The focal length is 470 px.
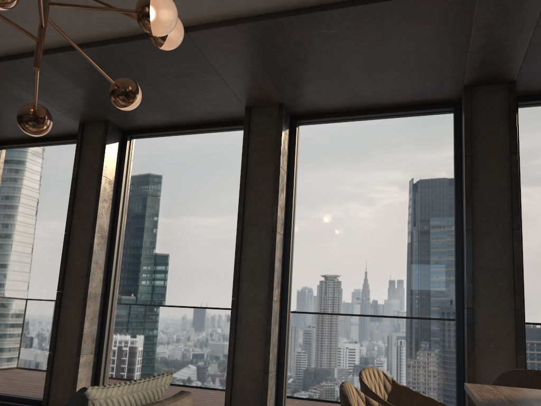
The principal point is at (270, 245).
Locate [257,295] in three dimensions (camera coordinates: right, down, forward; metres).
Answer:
(-0.11, 0.44, 4.07)

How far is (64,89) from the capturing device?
4270mm

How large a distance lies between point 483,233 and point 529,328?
0.82 metres

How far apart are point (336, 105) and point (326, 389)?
2535 millimetres

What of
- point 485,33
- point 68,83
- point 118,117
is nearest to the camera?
point 485,33

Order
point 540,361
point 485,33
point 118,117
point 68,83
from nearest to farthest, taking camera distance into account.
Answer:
point 485,33
point 540,361
point 68,83
point 118,117

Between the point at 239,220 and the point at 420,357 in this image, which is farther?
the point at 239,220

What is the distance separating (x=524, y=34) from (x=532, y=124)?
38.3 inches

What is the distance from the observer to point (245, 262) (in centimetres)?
416

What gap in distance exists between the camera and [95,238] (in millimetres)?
4694

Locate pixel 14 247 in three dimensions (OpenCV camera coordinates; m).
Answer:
(-2.95, 0.02, 5.37)

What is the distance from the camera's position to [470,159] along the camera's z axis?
3689mm

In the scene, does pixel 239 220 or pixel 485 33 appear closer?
pixel 485 33

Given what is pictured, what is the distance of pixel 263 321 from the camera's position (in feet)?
13.2

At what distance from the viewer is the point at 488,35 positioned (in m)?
3.16

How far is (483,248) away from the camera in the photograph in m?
3.57

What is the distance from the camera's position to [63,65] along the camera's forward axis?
12.6 feet

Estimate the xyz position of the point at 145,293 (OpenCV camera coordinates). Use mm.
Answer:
(-1266, 479, 4728)

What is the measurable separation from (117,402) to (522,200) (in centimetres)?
351

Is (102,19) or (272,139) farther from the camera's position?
(272,139)

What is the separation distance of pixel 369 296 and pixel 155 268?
215cm

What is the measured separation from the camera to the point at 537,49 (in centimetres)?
328

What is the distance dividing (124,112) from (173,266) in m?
1.62
